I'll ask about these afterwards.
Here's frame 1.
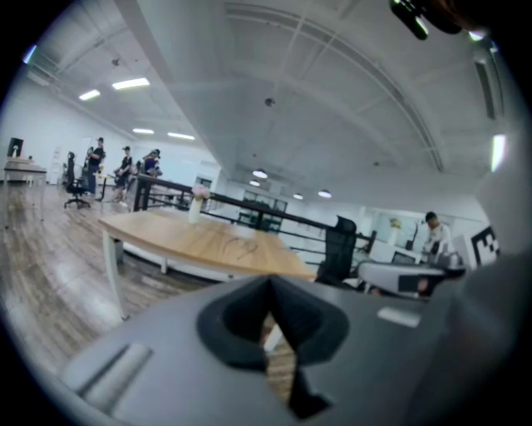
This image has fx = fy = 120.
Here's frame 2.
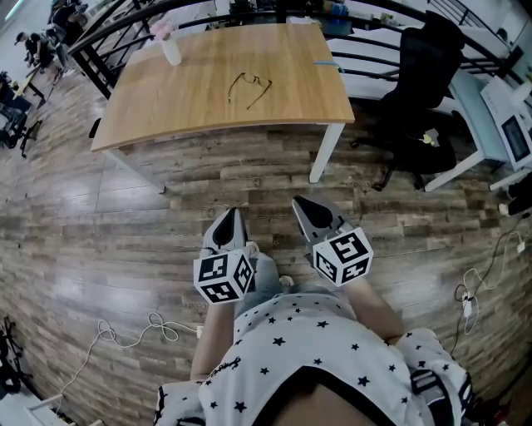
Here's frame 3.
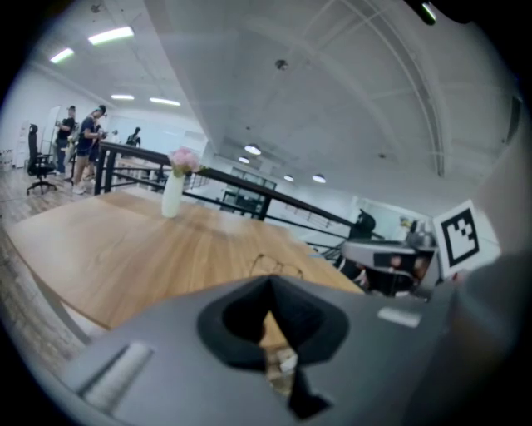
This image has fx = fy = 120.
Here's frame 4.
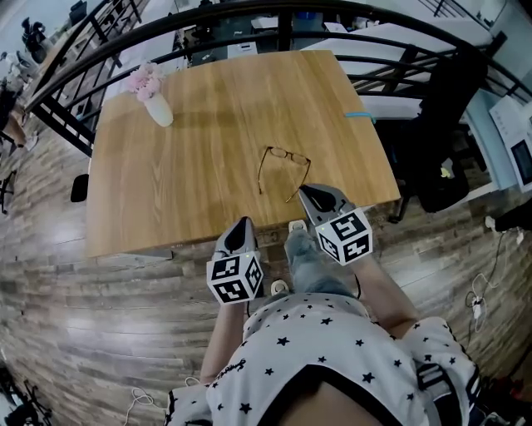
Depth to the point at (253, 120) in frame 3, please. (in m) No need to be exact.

around 3.6 metres

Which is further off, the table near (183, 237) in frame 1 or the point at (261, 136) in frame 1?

the point at (261, 136) in frame 1

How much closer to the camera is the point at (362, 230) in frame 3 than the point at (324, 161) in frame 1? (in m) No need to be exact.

3.4 metres

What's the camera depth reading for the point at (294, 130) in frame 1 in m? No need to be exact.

around 3.2 metres

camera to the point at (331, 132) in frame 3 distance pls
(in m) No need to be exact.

around 3.2 metres

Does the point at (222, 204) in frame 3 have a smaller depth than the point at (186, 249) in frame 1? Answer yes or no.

no

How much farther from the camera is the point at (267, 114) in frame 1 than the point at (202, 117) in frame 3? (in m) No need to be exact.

0.6 metres

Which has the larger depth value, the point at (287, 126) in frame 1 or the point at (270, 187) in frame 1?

the point at (270, 187) in frame 1

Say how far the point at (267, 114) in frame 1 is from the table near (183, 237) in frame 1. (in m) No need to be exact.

around 3.6 metres

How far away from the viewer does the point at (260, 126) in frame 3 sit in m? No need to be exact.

around 3.9 metres

